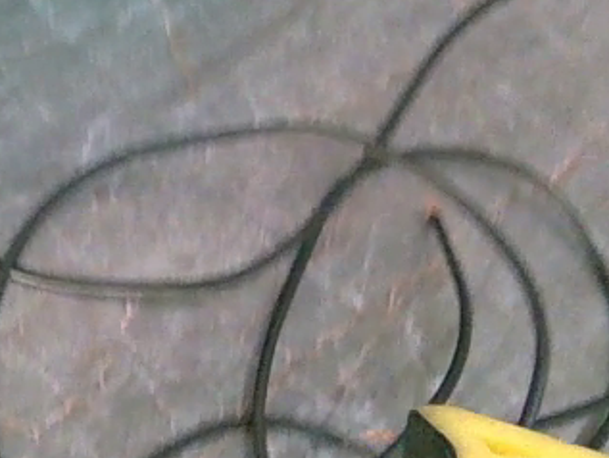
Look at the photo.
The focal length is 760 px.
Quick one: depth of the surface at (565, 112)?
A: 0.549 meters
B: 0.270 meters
B

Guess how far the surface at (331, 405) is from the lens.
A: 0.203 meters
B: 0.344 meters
A

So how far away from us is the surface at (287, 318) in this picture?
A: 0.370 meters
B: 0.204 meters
B

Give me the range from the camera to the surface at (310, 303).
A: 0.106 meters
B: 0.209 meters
B

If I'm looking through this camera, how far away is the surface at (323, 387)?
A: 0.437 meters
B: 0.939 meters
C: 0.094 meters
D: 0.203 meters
D

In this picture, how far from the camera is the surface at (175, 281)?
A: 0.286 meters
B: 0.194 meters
B

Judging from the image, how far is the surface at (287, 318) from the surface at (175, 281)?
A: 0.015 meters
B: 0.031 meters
B

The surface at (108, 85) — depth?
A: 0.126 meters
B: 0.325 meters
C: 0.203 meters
C

